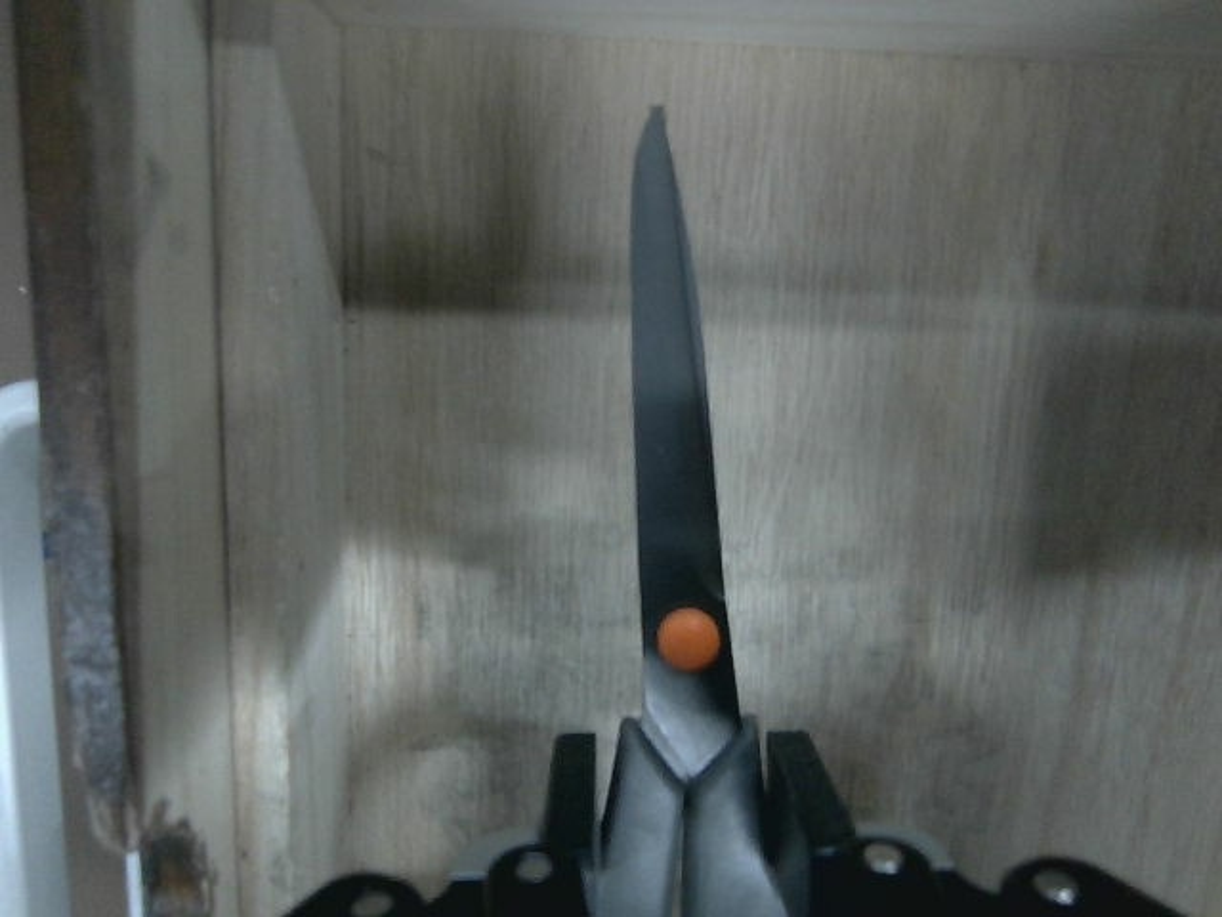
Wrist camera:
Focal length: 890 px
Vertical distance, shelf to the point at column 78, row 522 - 7 cm.
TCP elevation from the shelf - 4 cm.
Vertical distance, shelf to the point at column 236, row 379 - 3 cm.
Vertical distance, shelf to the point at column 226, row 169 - 3 cm.
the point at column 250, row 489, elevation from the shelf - 3 cm.
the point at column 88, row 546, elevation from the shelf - 7 cm.
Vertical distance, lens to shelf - 18 cm.
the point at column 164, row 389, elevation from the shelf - 5 cm.
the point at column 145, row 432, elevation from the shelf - 6 cm.
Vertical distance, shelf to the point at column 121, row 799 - 7 cm.
